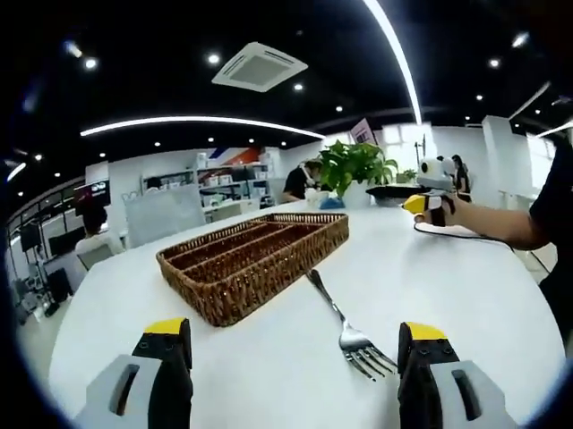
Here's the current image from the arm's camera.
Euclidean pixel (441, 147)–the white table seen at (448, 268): 15.6 feet.
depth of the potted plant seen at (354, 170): 2.4 feet.
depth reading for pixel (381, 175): 2.4 feet.
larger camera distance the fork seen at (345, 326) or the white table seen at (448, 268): The white table.
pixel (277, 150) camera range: 17.1 feet.
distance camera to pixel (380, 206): 2.6 feet.
